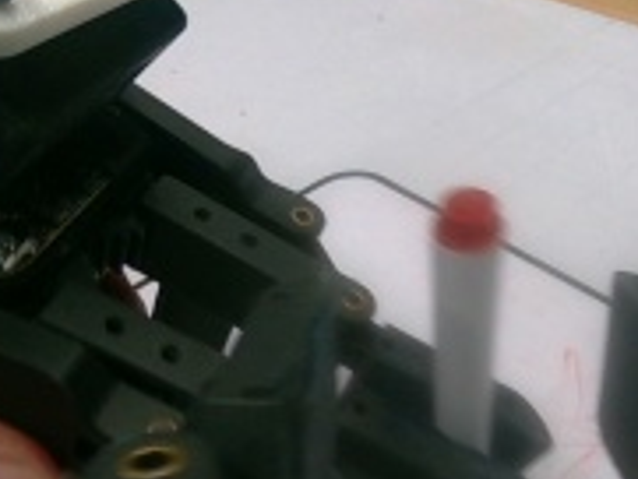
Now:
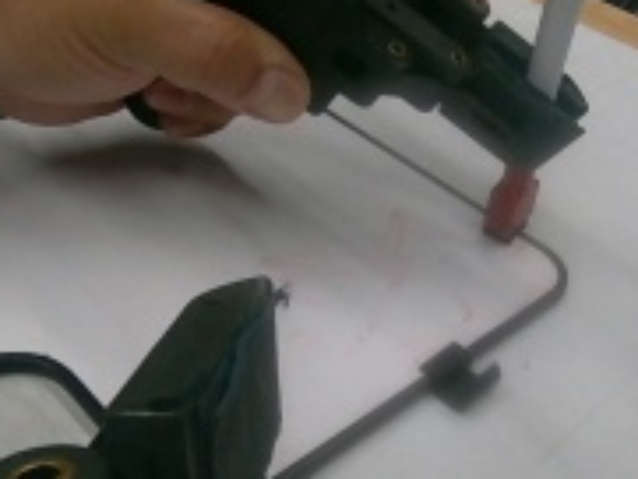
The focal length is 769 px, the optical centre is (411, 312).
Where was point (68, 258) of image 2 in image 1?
hidden
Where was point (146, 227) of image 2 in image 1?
hidden
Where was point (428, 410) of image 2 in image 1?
out of view
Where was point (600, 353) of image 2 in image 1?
out of view
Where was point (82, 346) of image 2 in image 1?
out of view
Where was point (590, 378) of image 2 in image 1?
out of view
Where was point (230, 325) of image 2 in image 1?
on the gripper
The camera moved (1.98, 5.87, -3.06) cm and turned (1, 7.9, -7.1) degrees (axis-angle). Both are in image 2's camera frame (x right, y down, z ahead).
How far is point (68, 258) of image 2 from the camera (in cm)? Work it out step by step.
Same point in image 1: hidden, so can't triangulate
Depth by eye ≈ 24.5 cm
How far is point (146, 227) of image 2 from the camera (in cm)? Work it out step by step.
Same point in image 1: hidden, so can't triangulate
Depth by eye ≈ 26.1 cm
